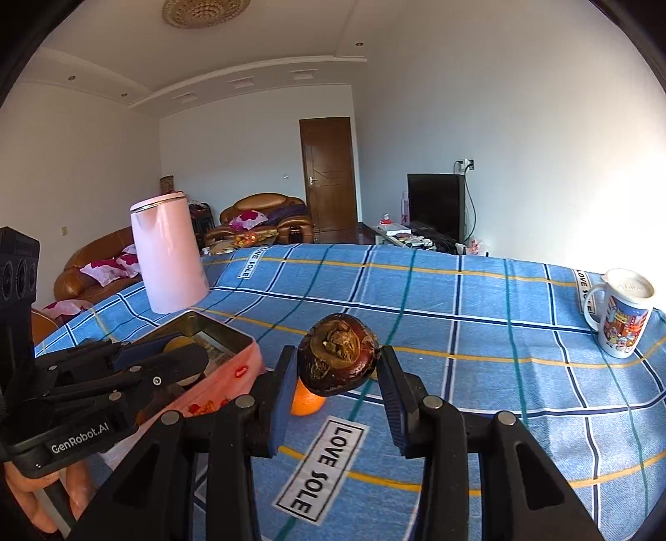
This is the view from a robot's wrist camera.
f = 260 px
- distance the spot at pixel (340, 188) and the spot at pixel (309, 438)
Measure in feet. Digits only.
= 14.6
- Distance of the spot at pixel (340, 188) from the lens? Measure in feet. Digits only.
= 13.9
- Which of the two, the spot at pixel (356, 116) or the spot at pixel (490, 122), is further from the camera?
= spot at pixel (356, 116)
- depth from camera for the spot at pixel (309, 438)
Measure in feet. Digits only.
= 0.6
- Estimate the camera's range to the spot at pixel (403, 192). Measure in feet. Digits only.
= 7.5
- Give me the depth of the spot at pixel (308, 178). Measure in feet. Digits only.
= 13.3
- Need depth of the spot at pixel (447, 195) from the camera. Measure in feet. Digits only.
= 4.8
